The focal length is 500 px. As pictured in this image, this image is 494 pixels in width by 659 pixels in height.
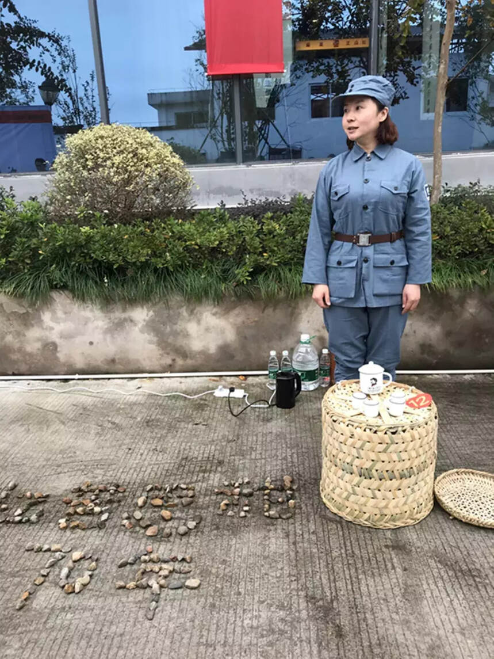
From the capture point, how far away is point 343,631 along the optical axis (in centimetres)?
177

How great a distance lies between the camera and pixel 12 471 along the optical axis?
2809mm

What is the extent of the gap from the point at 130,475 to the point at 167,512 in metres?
0.44

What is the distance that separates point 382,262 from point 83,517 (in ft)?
6.46

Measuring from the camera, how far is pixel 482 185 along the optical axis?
21.0 ft

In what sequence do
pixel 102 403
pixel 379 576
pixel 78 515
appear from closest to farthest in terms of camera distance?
pixel 379 576 → pixel 78 515 → pixel 102 403

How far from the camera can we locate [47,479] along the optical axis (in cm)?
272

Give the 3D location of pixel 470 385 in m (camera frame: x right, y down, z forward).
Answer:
(1.63, 0.41, 3.69)

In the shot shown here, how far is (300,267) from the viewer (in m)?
3.87

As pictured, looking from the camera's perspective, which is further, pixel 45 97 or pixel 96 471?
pixel 45 97

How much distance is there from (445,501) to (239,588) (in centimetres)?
106

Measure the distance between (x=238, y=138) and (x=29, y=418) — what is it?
15.6 feet

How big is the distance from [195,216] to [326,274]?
6.64 ft

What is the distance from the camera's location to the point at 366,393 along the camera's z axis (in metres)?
2.32

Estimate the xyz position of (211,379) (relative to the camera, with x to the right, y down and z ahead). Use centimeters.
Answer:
(-28, 39, 396)

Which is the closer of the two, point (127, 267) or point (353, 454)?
point (353, 454)

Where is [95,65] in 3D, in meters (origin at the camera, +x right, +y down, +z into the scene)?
(-1.97, -3.45, 6.59)

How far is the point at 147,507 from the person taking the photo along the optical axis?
248 cm

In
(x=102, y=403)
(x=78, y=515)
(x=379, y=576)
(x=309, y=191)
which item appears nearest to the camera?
(x=379, y=576)

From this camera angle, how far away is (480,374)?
3.86m

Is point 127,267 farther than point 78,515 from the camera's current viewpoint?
Yes

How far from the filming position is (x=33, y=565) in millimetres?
2123

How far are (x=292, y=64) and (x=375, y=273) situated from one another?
16.5ft
